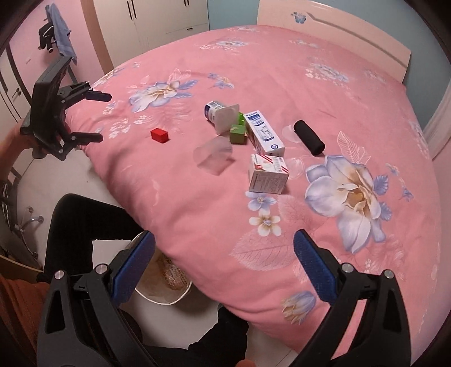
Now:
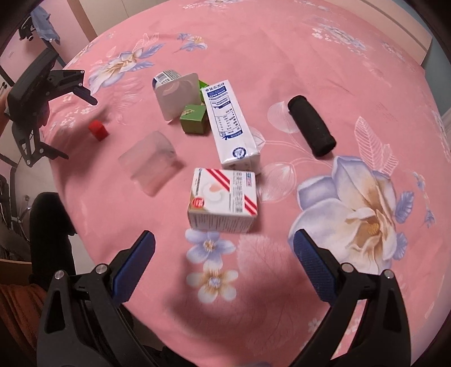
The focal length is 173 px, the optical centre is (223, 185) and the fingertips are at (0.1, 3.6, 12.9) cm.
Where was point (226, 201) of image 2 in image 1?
[272, 167]
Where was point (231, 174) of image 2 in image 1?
[271, 157]
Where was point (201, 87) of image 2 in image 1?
[238, 114]
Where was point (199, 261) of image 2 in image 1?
[256, 209]
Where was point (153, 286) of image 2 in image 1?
[225, 228]
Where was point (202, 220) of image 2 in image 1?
[259, 180]
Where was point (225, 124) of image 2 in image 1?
[262, 134]
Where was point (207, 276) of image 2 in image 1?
[262, 219]
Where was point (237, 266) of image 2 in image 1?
[279, 213]
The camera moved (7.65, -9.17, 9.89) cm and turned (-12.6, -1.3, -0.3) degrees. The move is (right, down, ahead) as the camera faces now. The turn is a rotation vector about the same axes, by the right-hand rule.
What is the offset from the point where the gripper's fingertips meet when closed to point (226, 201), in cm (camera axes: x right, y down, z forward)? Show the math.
Same point in image 1: (272, 167)
Lens distortion: small
With the camera's turn undone = (272, 167) rotated by (12.6, 1.3, 0.3) degrees = (279, 127)
Shift in y = 127 - 201 = -74 px
Pixels from centre = 127 - 185 = -58 px
Depth = (focal length * move down - pixels from centre * move ahead) / shift = (173 * (-9.17) - (-58) * 9.89) / (-74) = (-1586.41 - (-573.62)) / (-74) = -1012.79 / (-74) = 13.7 cm
Right of the camera = (x - centre x) * depth / focal length = (226 - 223) * 13.7 / 173 = 0.2 cm
Down from the camera = (y - centre y) * depth / focal length = (201 - 185) * 13.7 / 173 = 1.3 cm
From the fingertips = (right, down, depth) - fingertips = (0.2, 1.3, 13.7) - (0.1, 3.6, 12.9) = (0.1, -2.3, 0.8) cm
Between the fingers? no
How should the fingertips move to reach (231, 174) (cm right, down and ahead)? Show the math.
Same point in image 1: (271, 157)
Lens distortion: small
With the camera's turn undone = (271, 157) rotated by (12.6, 1.3, 0.3) degrees = (279, 116)
Shift in y = 116 - 174 = -58 px
Pixels from centre = 116 - 185 = -69 px
Depth = (focal length * move down - pixels from centre * move ahead) / shift = (173 * (-9.17) - (-69) * 9.89) / (-58) = (-1586.41 - (-682.41)) / (-58) = -904 / (-58) = 15.6 cm
Right of the camera = (x - centre x) * depth / focal length = (231 - 223) * 15.6 / 173 = 0.7 cm
Down from the camera = (y - centre y) * depth / focal length = (174 - 185) * 15.6 / 173 = -1.0 cm
From the fingertips = (right, down, depth) - fingertips = (0.7, -1.0, 15.6) - (0.1, 3.6, 12.9) = (0.6, -4.6, 2.7) cm
Between the fingers? no
